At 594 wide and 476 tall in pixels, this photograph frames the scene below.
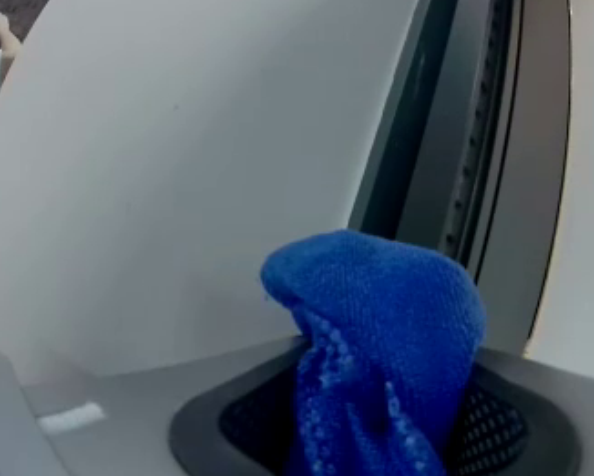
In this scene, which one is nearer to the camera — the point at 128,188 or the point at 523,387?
the point at 523,387

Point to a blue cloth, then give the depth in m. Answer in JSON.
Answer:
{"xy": [367, 422], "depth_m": 0.075}

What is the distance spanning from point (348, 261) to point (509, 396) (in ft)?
0.21

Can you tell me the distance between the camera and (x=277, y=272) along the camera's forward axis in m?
0.11

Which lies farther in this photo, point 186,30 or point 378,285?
point 186,30

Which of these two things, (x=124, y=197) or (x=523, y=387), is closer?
(x=523, y=387)

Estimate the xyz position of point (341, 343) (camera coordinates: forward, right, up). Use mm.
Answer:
(81, 12, -32)

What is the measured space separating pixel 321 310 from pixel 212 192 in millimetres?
121

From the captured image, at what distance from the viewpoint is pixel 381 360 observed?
7.5 cm

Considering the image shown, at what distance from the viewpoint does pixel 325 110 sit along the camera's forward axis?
18.1cm

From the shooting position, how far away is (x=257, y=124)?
0.582 feet

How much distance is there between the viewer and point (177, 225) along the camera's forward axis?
0.18 metres

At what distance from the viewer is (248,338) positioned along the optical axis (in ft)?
0.62

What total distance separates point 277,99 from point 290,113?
0.044 feet

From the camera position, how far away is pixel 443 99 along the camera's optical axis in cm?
11.9

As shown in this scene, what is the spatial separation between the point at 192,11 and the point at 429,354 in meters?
0.25

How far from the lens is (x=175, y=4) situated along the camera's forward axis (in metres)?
0.16

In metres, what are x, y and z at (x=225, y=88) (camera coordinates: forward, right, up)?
(0.173, -0.052, 0.097)
